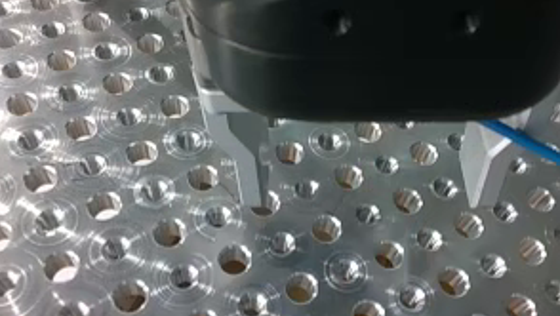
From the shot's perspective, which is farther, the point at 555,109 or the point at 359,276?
the point at 555,109

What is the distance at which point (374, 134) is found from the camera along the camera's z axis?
19.2 centimetres

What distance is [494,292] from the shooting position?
0.164m

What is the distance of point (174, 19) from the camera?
21.1 centimetres

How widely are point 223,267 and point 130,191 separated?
36mm

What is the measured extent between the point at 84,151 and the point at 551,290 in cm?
14.6

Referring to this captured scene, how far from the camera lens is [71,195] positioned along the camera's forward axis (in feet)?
0.560

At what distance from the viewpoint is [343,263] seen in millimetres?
166

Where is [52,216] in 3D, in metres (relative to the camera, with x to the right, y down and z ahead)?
(-0.063, 0.016, 0.167)

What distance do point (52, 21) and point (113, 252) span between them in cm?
9.0

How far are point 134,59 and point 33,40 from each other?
33 mm

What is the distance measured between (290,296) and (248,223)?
0.025 metres

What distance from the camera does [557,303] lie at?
0.539 feet

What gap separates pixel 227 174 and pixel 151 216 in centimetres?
2.6

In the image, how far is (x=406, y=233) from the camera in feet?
0.566

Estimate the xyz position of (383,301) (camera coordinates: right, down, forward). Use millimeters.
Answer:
(29, 40, 161)

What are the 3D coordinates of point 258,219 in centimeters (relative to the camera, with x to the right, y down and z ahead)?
(-0.6, 1.8, 17.1)

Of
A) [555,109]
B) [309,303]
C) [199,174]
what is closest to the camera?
[309,303]

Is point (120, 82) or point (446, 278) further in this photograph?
point (120, 82)

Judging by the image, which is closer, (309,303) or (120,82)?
(309,303)

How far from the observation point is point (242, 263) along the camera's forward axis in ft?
0.547

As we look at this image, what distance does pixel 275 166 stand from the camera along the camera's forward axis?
0.596 ft

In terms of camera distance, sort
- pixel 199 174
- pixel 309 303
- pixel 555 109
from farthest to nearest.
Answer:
pixel 555 109 > pixel 199 174 > pixel 309 303
